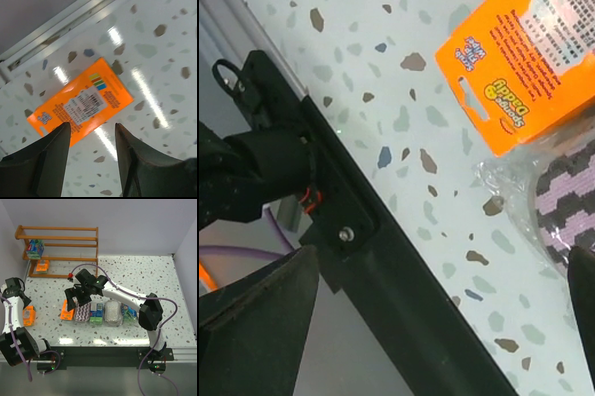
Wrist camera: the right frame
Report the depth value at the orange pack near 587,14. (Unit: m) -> approx. 0.196 m
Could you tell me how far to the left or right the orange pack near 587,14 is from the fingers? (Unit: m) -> right by 0.063 m
